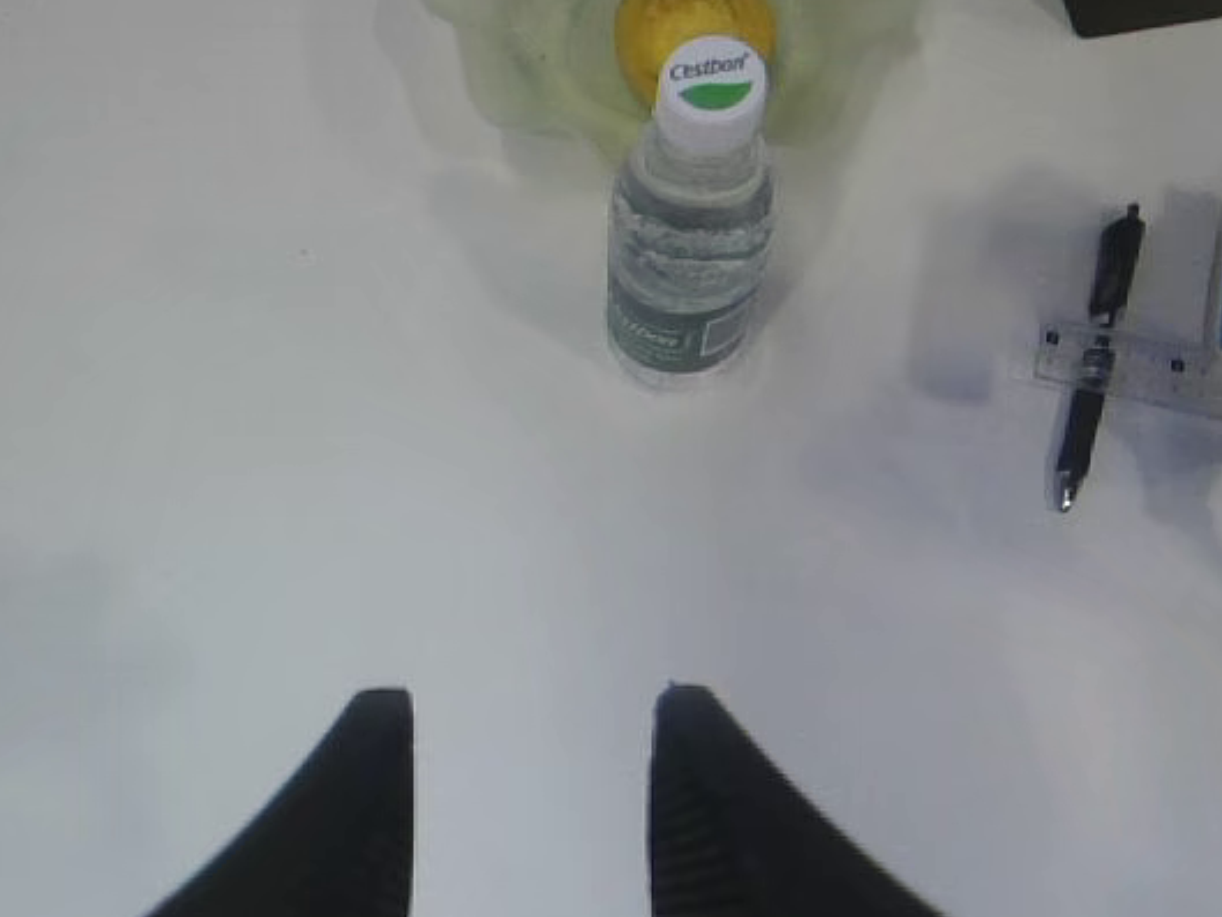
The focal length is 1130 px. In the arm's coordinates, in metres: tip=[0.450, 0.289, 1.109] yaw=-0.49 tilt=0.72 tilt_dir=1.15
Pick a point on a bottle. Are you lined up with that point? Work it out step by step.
Bottle: pixel (696, 185)
Spot straight below the gripper: (567, 855)
Offset right in the image ~ 0.044 m
Offset up in the image ~ 0.197 m
Image right, in the arm's axes = (cos(yaw), sin(yaw)) = (cos(-0.49), sin(-0.49)) = (0.882, -0.471)
Image up, in the arm's axes = (-sin(yaw), cos(yaw)) = (0.471, 0.882)
Move = offset right * image right + offset up * image up = 0.044 * (0.882, -0.471) + 0.197 * (0.471, 0.882) = (0.132, 0.153) m
Goal = tip + move = (0.450, 0.289) + (0.132, 0.153) = (0.582, 0.442) m
Distance to move = sqrt(0.132**2 + 0.153**2) = 0.202 m
Lined up (within 0.02 m)? 0.202 >= 0.02, so no
